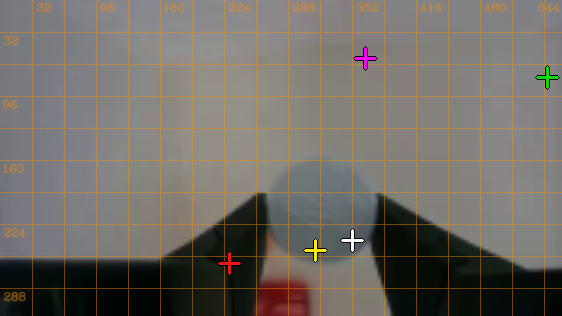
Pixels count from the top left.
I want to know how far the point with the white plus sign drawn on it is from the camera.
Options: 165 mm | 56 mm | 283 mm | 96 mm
96 mm
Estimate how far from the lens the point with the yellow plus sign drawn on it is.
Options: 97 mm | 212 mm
97 mm
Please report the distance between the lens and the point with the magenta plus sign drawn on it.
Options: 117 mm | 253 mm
253 mm
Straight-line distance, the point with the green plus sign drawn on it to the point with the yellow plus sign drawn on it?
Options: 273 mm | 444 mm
273 mm
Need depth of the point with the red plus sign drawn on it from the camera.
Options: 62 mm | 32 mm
62 mm
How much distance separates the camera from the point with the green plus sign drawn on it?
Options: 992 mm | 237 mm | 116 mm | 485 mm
237 mm
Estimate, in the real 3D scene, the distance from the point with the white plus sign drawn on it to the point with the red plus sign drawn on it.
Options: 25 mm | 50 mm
50 mm
